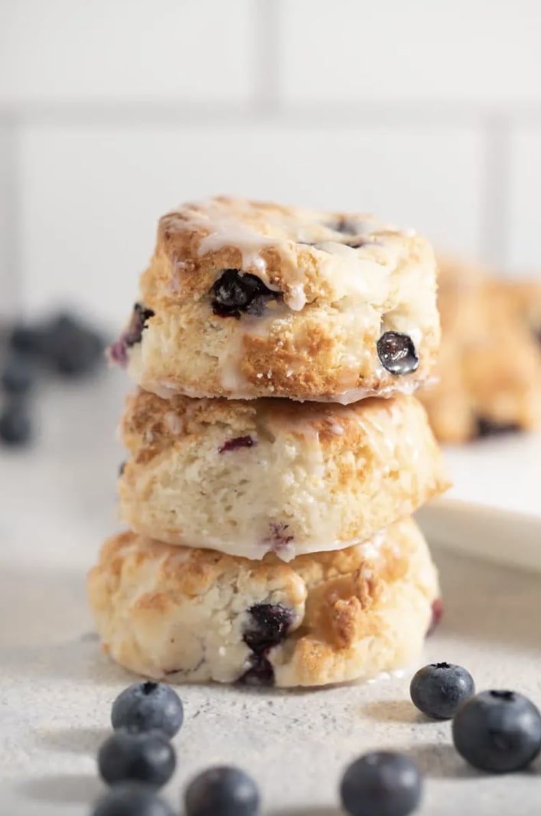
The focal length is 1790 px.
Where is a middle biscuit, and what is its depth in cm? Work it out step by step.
Position in the image: (273, 471)
Endpoints: (121, 476), (442, 469)
Span in pixels = sqrt((442 - 121)**2 + (476 - 469)**2) = 321 px
Physical span ~ 6.3 cm
Distance = focal length * physical span / span in pixels = 1790 * 6.3 / 321 = 35.1 cm
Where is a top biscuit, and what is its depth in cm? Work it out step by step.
Position in the image: (282, 304)
Endpoints: (135, 307), (436, 309)
Span in pixels = sqrt((436 - 135)**2 + (309 - 307)**2) = 301 px
Physical span ~ 5.8 cm
Distance = focal length * physical span / span in pixels = 1790 * 5.8 / 301 = 34.5 cm
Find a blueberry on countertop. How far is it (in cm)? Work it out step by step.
Position in the image: (136, 758)
Endpoints: (98, 758), (175, 758)
Span in pixels = 175 - 98 = 77 px
Physical span ~ 1.3 cm
Distance = focal length * physical span / span in pixels = 1790 * 1.3 / 77 = 30.2 cm
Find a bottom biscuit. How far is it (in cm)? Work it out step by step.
Position in the image: (264, 609)
Endpoints: (95, 612), (438, 607)
Span in pixels = sqrt((438 - 95)**2 + (612 - 607)**2) = 343 px
Physical span ~ 6.8 cm
Distance = focal length * physical span / span in pixels = 1790 * 6.8 / 343 = 35.5 cm
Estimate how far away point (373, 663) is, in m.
0.36
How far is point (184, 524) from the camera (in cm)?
35.1
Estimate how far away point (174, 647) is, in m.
0.35
